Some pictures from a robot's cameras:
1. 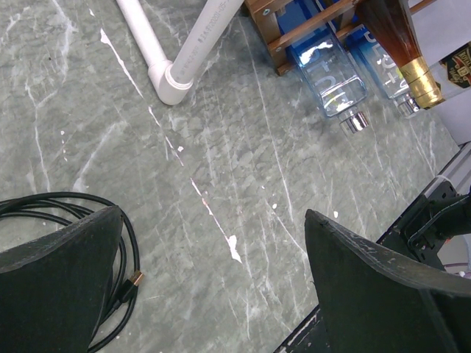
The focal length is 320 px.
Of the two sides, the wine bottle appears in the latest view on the right.
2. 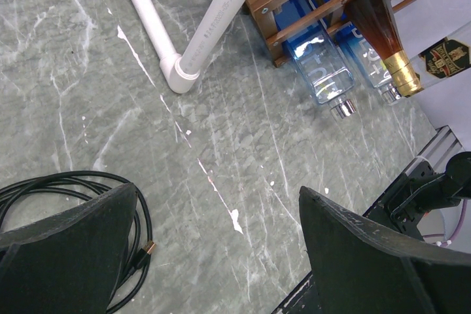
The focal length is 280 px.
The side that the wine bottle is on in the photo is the right.
